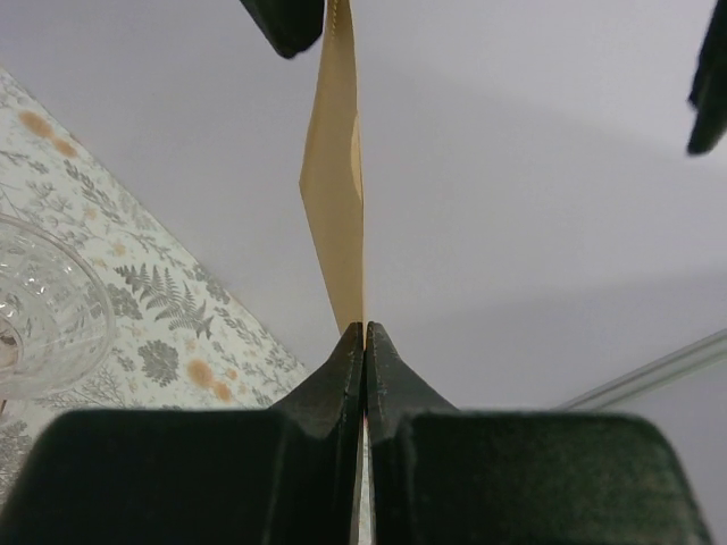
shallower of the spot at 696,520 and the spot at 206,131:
the spot at 696,520
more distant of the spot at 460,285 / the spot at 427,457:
the spot at 460,285
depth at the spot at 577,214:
65.0 cm
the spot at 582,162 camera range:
61.4 cm
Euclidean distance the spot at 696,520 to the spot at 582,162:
67.1 cm
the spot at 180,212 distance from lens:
67.2 cm
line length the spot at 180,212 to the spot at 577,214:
59.4 cm
